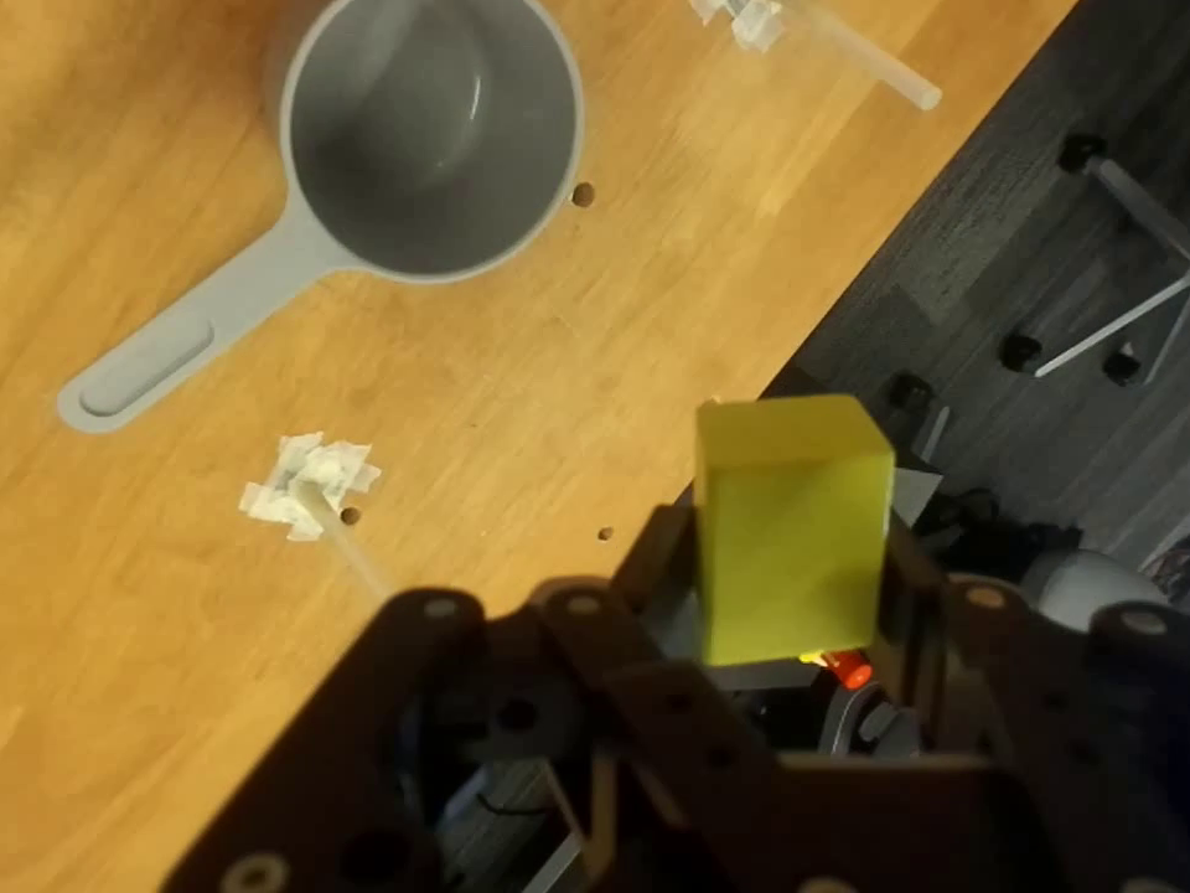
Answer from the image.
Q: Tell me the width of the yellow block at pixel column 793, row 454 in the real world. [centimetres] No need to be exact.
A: Something like 3 centimetres.
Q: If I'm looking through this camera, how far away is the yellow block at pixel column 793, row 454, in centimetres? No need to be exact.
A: It's about 13 centimetres away.
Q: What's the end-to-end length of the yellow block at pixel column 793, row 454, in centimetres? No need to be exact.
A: 4 centimetres.
